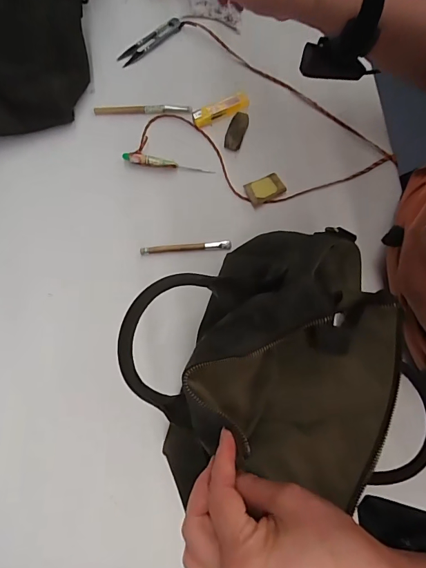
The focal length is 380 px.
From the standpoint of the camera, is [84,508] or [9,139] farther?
[9,139]

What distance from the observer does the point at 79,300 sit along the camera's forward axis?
1.573 feet

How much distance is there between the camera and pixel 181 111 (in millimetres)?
507

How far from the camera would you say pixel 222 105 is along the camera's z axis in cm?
49.5

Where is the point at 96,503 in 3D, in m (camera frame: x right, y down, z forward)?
(-0.126, 0.239, 0.444)

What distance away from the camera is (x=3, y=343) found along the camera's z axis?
1.586 ft

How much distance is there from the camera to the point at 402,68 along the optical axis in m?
0.377

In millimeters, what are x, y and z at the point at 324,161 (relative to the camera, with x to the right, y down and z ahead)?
(148, -163, 494)

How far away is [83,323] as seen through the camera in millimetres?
477

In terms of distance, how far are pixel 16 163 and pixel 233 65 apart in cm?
31.4

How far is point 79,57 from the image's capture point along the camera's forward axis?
480 millimetres

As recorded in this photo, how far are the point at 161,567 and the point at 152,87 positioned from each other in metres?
0.570

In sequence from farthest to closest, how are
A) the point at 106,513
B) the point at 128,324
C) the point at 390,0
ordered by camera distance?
the point at 106,513 → the point at 390,0 → the point at 128,324

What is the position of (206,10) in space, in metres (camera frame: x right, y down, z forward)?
(-0.009, -0.383, 0.517)

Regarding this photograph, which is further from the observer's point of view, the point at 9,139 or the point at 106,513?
the point at 9,139

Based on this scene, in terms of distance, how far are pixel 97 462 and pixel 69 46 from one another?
0.494m

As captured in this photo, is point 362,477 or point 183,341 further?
point 183,341

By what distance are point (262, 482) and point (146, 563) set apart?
0.247 metres

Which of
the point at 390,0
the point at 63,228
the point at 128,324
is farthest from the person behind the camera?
the point at 63,228

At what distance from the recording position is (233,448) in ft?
0.896

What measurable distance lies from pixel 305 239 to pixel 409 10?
248 mm

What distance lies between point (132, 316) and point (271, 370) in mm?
153

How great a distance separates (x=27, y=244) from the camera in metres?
0.489
